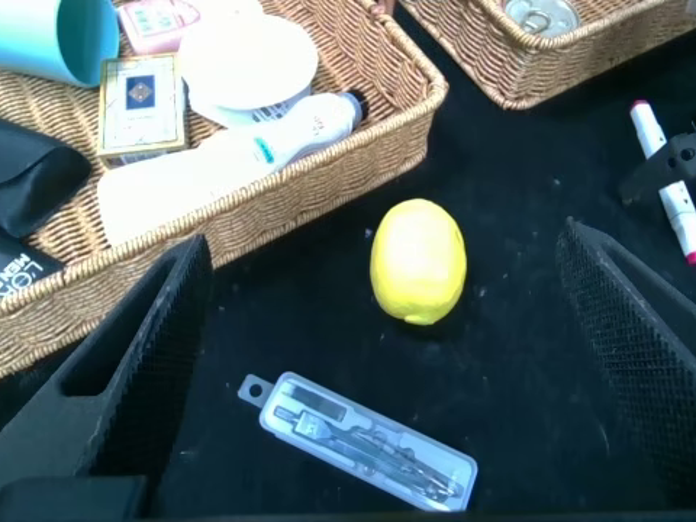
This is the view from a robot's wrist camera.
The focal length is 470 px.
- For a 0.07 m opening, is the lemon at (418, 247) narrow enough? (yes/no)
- Yes.
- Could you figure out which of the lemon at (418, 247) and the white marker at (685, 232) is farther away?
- The white marker.
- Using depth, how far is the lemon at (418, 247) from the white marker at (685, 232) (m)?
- Around 0.219 m.
